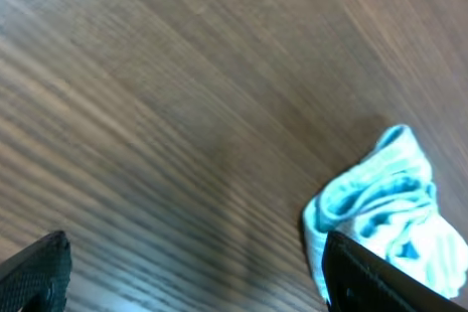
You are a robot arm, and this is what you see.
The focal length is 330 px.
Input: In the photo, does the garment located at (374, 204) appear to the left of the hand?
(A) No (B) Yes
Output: A
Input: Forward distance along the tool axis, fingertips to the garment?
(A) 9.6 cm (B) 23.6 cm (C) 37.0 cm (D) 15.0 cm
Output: A
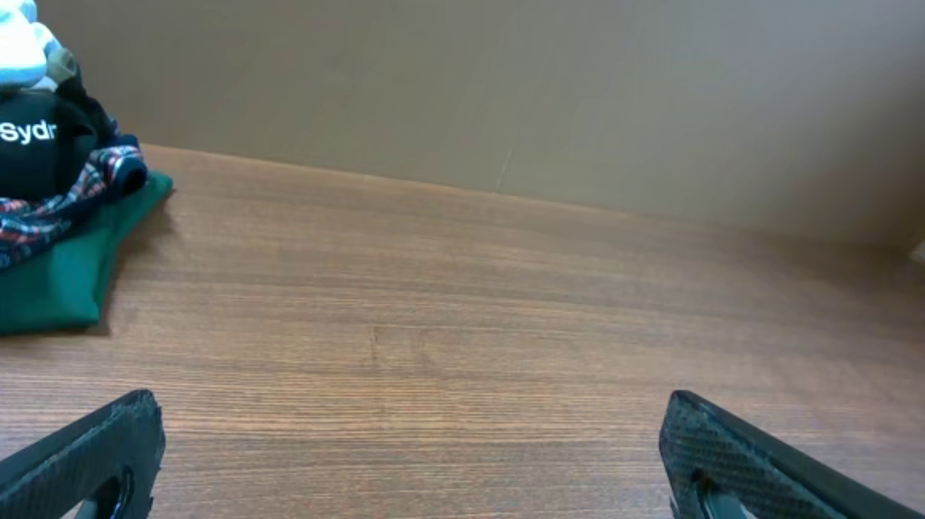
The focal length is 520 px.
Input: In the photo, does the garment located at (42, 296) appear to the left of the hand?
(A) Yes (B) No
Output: A
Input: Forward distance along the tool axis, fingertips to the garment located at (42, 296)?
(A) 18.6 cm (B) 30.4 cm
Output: A
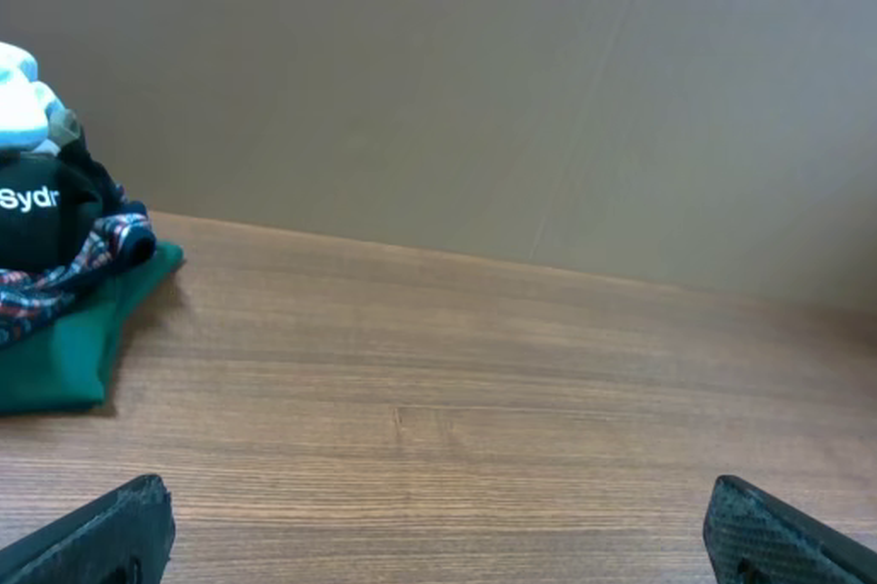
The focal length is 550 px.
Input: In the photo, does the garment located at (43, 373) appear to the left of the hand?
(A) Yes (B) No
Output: A
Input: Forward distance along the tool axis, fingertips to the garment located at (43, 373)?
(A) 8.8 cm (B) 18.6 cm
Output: B
